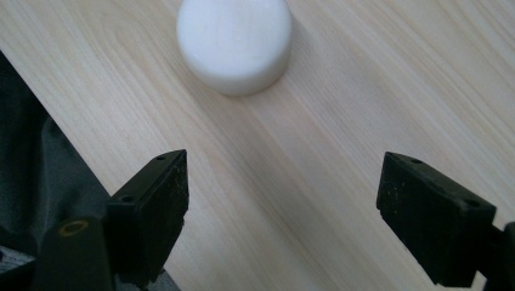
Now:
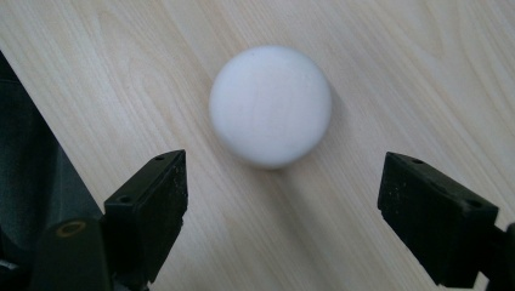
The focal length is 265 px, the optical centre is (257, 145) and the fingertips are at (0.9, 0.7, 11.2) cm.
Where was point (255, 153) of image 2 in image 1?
[223, 67]
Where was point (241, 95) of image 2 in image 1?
[203, 15]
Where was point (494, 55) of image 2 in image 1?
out of view
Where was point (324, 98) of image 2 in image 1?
[283, 11]
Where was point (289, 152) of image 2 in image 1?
[256, 63]
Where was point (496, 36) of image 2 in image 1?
out of view
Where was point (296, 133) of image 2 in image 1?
[260, 45]
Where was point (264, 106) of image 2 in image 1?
[227, 23]
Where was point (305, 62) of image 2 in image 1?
out of view
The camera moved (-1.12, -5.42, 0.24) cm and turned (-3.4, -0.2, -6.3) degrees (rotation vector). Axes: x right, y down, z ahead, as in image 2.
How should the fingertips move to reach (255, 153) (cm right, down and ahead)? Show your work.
Match in image 1: (223, 67)
Lens distortion: small
Corrected for the turn = (223, 67) rotated by (3.4, 0.2, 6.3) degrees = (233, 46)
Disparity in y = 46 - 153 = -107 px
Pixels from centre = 46 - 145 = -99 px
Depth = (focal length * move down - pixels from centre * move ahead) / disparity = (265 * (-5.42) - (-99) * 0.24) / (-107) = (-1436.3 - (-23.76)) / (-107) = -1412.54 / (-107) = 13.2 cm
Right of the camera = (x - centre x) * depth / focal length = (255 - 257) * 13.2 / 265 = -0.1 cm
Down from the camera = (y - centre y) * depth / focal length = (153 - 145) * 13.2 / 265 = 0.4 cm
From the fingertips = (right, down, depth) - fingertips = (-0.1, 0.4, 13.2) - (0.9, 0.7, 11.2) = (-1.0, -0.3, 2.0) cm
Would the fingertips close on that exact spot? no
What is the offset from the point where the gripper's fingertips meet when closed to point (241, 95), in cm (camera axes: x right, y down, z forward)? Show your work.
Match in image 1: (203, 15)
Lens distortion: small
Corrected for the turn = (203, 15) rotated by (3.4, 0.2, 6.3) degrees = (218, -10)
Disparity in y = -10 - 95 = -105 px
Pixels from centre = -10 - 145 = -155 px
Depth = (focal length * move down - pixels from centre * move ahead) / disparity = (265 * (-5.42) - (-155) * 0.24) / (-105) = (-1436.3 - (-37.2)) / (-105) = -1399.1 / (-105) = 13.3 cm
Right of the camera = (x - centre x) * depth / focal length = (241 - 257) * 13.3 / 265 = -0.8 cm
Down from the camera = (y - centre y) * depth / focal length = (95 - 145) * 13.3 / 265 = -2.5 cm
From the fingertips = (right, down, depth) - fingertips = (-0.8, -2.5, 13.3) - (0.9, 0.7, 11.2) = (-1.7, -3.2, 2.1) cm
Would the fingertips close on that exact spot? no
